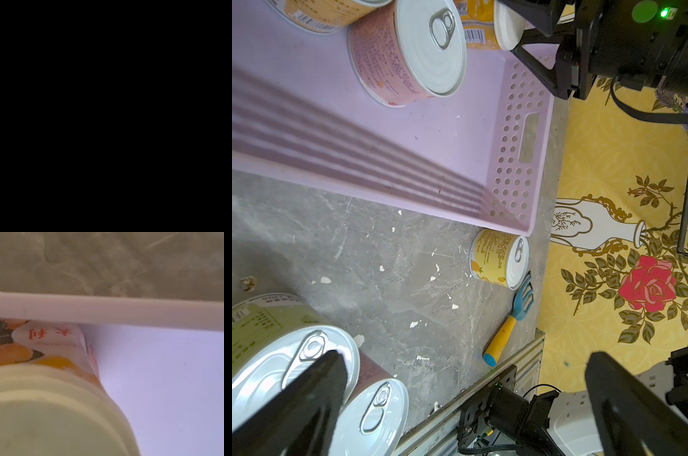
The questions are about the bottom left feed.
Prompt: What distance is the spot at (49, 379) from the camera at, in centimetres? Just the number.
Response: 7.0

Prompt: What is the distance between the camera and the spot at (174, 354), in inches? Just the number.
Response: 6.3

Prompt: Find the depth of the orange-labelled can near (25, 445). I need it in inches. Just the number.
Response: 2.7

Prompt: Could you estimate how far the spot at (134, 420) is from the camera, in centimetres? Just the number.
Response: 16.8

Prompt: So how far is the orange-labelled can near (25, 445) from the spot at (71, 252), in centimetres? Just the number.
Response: 10.4

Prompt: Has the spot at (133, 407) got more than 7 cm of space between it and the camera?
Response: yes

